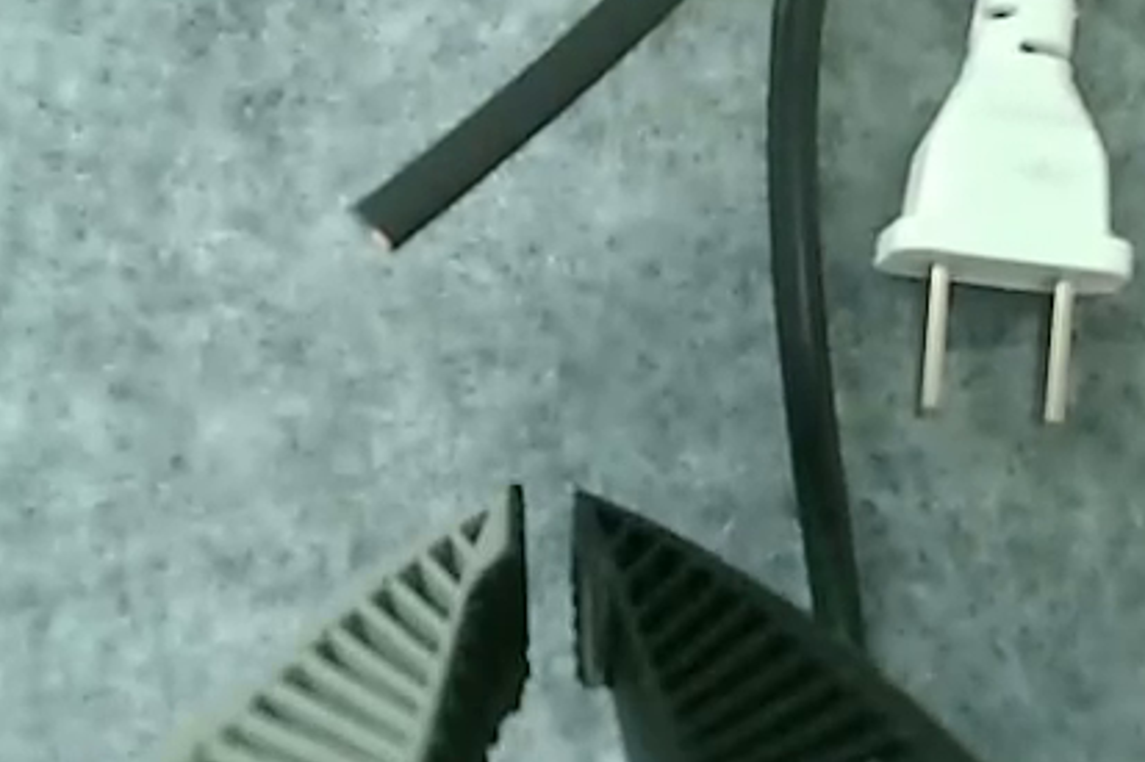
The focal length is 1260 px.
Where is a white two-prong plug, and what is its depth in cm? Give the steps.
Location: (1007, 189)
Endpoints: (923, 141), (1108, 208)
Span in the image = √((1108 - 923)² + (208 - 141)²) = 197 px
Real span ≈ 2.1 cm
Depth = focal length · real span / span in the image = 1260 · 2.1 / 197 = 13.4 cm
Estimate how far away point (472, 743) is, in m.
0.102
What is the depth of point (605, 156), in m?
0.147
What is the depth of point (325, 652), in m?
0.100
